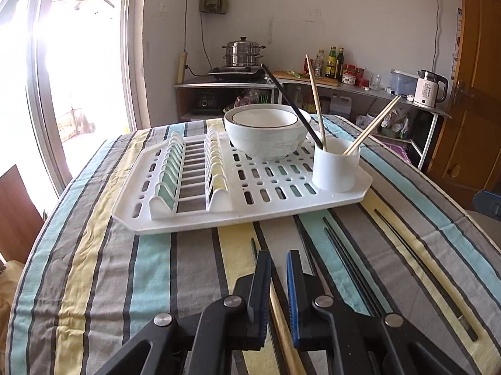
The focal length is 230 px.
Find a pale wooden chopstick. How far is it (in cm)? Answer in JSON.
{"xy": [382, 114], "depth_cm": 30.0}
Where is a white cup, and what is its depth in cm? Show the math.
Position in the image: (333, 169)
Edges: (314, 161), (357, 168)
Size in pixels = sqrt((357 - 314)**2 + (168 - 161)**2) = 44 px
Actual size ~ 6.3 cm
Distance from the camera = focal length * actual size / size in pixels = 230 * 6.3 / 44 = 32.9 cm
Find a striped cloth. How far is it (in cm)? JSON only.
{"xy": [94, 282], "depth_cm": 17.6}
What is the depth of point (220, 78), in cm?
128.6
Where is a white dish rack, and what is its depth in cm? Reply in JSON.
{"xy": [194, 182], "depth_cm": 33.3}
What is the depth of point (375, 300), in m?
0.20
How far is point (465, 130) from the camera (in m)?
1.15
